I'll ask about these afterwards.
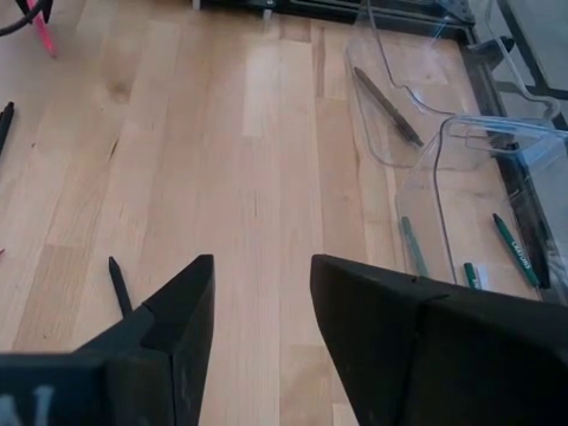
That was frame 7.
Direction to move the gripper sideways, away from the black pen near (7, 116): right.
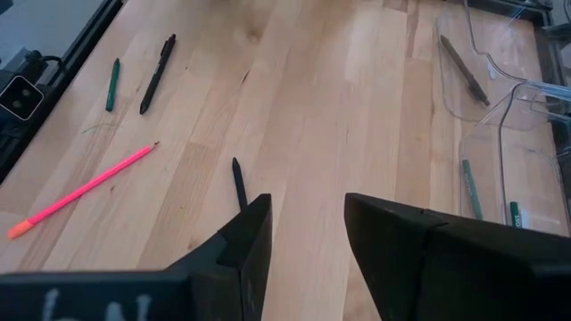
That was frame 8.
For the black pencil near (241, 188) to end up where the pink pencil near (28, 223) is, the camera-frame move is 23cm to the left, 4cm down and 4cm back.
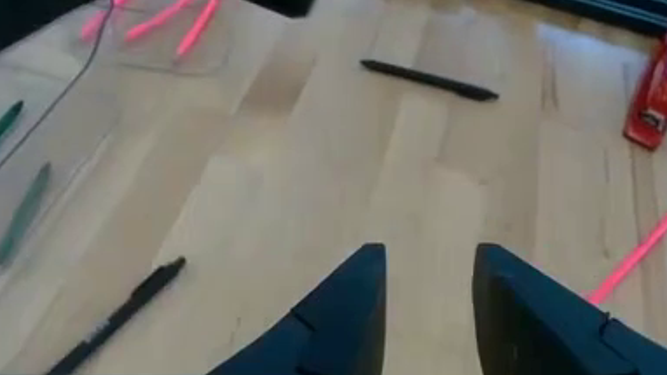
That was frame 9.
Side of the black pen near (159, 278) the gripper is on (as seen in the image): right
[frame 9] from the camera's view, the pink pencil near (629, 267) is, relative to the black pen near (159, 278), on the right.
